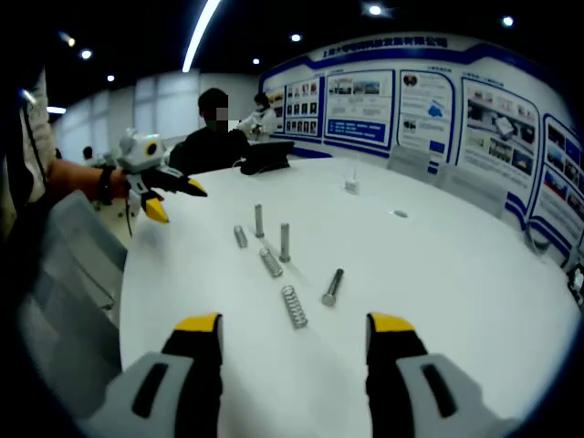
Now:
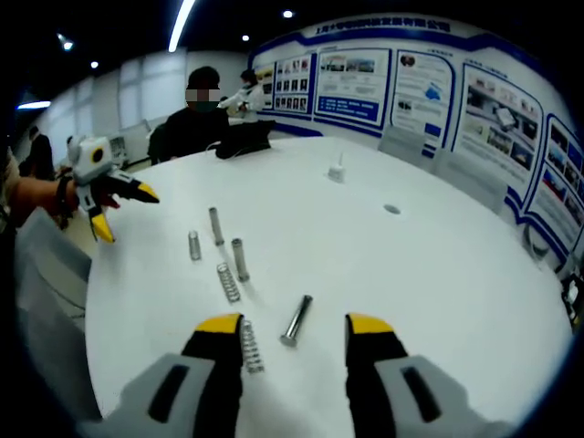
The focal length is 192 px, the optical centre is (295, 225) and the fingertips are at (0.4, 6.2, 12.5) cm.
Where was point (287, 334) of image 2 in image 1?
[329, 293]
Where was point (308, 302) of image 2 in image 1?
[340, 274]
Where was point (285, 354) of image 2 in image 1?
[325, 311]
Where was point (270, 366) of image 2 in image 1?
[312, 323]
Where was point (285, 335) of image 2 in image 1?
[327, 294]
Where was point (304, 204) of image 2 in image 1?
[327, 210]
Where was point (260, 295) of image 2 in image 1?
[300, 271]
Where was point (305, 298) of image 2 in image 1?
[338, 271]
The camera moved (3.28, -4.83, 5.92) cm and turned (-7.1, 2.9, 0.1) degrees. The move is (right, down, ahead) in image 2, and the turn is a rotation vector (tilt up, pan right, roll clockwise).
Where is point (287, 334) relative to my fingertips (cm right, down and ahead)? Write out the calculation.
Same point in image 1: (329, 293)
Lens distortion: too large to triangulate
Estimated depth ≈ 15.4 cm
Right of the camera ≈ -0.7 cm
Down from the camera ≈ 9.8 cm
From the fingertips = (right, down, depth) - fingertips = (-0.7, 9.8, 15.4) - (0.4, 6.2, 12.5) = (-1.1, 3.6, 2.9) cm
Between the fingers? no
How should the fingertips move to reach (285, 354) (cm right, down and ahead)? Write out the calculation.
Same point in image 1: (325, 311)
Lens distortion: too large to triangulate
Estimated depth ≈ 14.9 cm
Right of the camera ≈ -0.9 cm
Down from the camera ≈ 11.9 cm
From the fingertips = (right, down, depth) - fingertips = (-0.9, 11.9, 14.9) - (0.4, 6.2, 12.5) = (-1.3, 5.7, 2.4) cm
Between the fingers? no
